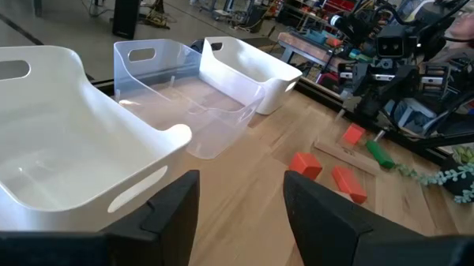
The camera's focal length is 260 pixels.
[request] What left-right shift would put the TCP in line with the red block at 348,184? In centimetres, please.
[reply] I'd say 16.9 centimetres right.
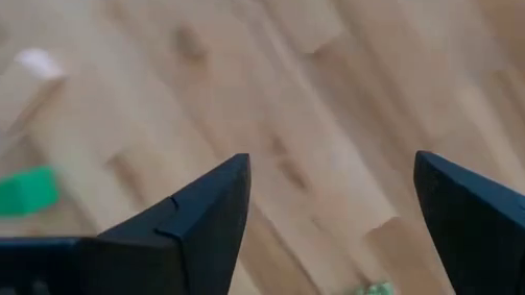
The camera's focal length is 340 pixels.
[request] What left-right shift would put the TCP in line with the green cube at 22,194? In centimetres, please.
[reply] I'd say 22.8 centimetres left.
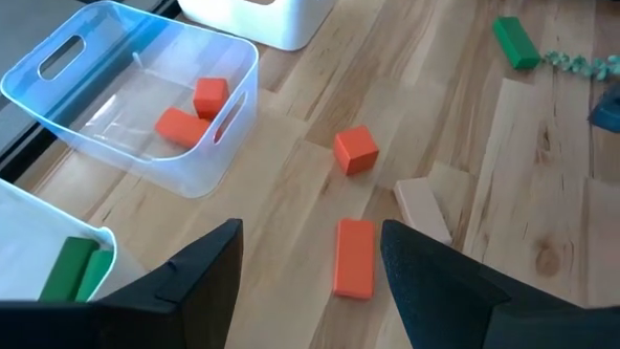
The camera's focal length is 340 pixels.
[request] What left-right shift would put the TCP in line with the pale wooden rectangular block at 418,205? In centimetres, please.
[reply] I'd say 10.2 centimetres right.
